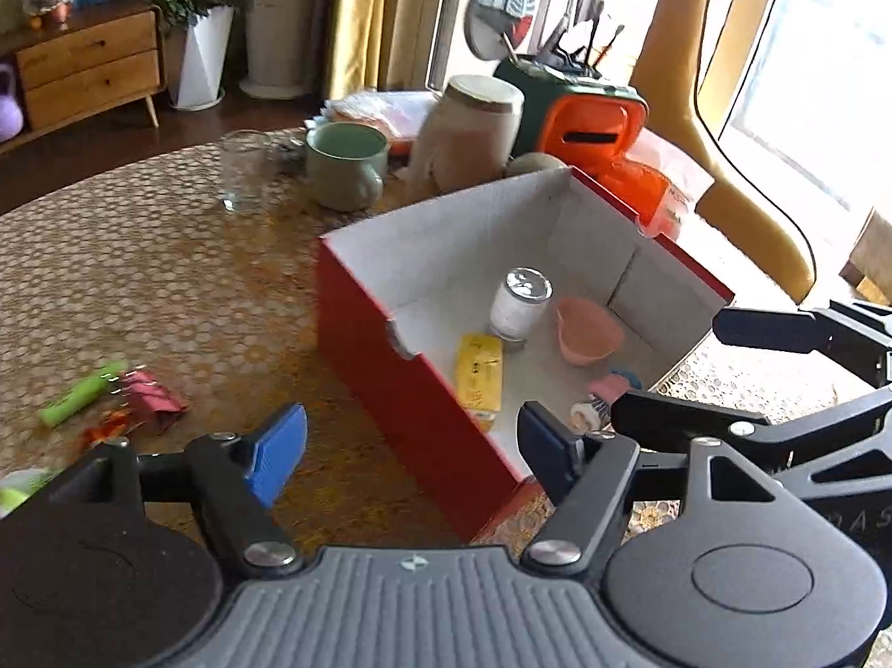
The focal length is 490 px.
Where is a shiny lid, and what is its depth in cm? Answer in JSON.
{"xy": [527, 282], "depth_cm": 37.3}
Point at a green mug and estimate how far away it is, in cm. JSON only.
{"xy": [347, 164], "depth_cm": 45.8}
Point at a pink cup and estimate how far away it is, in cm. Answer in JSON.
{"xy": [588, 330], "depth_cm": 40.7}
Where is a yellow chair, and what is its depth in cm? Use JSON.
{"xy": [675, 46], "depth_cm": 83.9}
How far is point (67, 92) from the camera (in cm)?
117.2
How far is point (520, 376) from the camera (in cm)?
38.7
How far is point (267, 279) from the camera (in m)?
0.432
